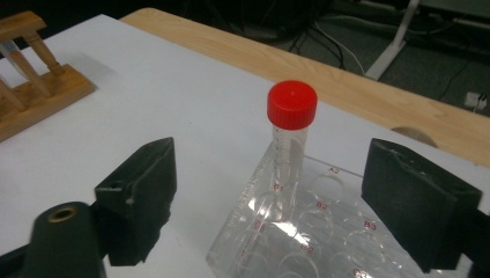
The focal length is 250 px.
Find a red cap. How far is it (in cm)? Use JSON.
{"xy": [291, 101], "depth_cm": 10.1}
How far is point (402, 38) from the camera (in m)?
1.352
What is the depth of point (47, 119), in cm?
29.3
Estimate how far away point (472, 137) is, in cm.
26.2
